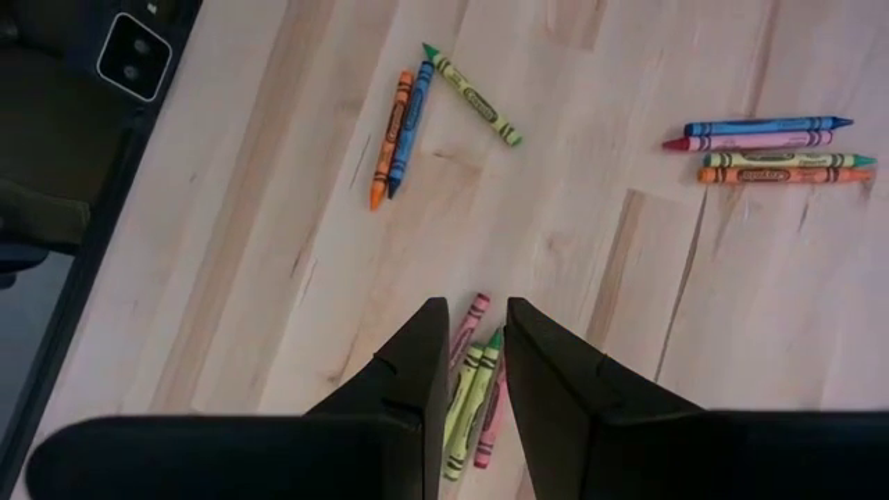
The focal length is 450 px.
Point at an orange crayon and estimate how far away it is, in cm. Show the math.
Position in the image: (792, 174)
Opposite edges: (699, 175), (873, 175)
Apparent span = 873 - 699 = 174 px
Actual span ≈ 9.5 cm
Depth = focal length × actual span / apparent span = 450 × 9.5 / 174 = 24.6 cm
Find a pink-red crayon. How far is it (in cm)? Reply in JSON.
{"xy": [788, 139], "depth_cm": 25.9}
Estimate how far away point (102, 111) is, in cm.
29.2
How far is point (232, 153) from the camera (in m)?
0.30
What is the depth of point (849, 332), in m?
0.25
